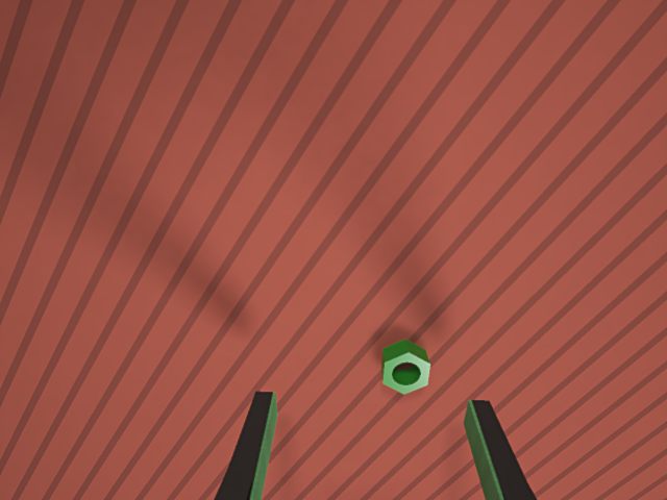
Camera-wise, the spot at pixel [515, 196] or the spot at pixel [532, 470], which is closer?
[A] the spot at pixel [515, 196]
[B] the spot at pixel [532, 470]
A
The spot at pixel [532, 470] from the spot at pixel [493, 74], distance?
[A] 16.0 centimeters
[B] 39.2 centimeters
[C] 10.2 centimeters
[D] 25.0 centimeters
A
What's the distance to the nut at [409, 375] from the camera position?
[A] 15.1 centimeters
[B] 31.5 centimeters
A
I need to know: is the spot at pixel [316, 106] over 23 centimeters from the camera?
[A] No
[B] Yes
A
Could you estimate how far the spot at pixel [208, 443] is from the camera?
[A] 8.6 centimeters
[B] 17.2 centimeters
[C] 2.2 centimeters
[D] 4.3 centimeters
B
